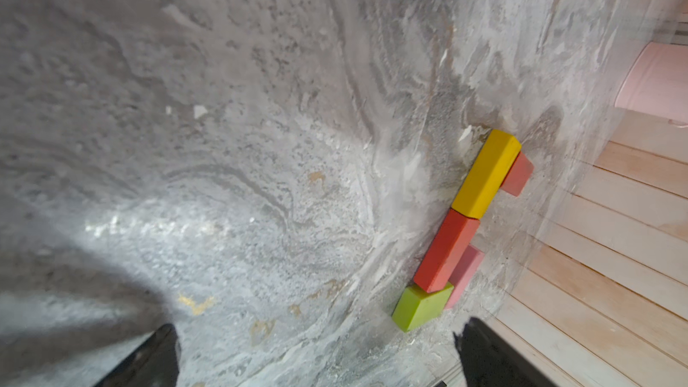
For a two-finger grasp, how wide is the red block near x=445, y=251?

From the image, the width of the red block near x=445, y=251 is estimated at 25 millimeters.

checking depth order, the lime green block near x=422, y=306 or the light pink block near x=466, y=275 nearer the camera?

In this photo, of the lime green block near x=422, y=306 and the light pink block near x=466, y=275, the one closer to the camera is the lime green block.

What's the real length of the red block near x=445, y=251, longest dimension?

The object referred to as the red block near x=445, y=251 is roughly 60 millimeters long.

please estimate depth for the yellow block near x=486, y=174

The distance between the lens and the yellow block near x=486, y=174 is 196 millimeters.

